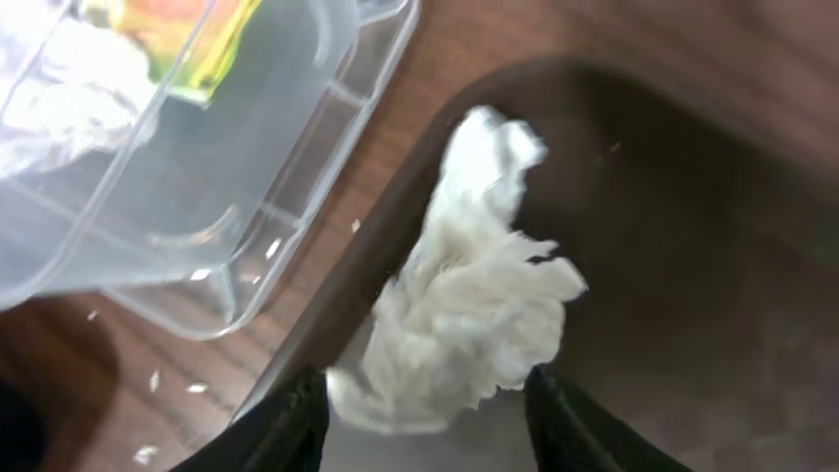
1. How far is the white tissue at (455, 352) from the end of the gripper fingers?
0.012 metres
